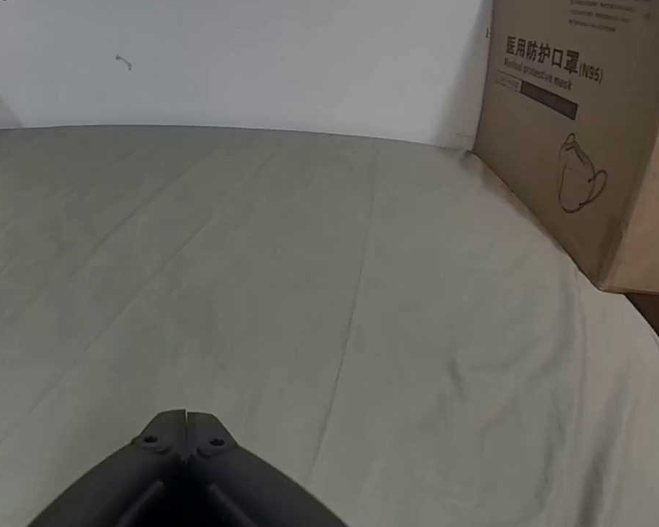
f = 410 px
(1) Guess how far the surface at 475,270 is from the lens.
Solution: 0.555 meters
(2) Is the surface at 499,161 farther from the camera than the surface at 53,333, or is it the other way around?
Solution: The surface at 499,161
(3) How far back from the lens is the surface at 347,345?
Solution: 0.398 meters
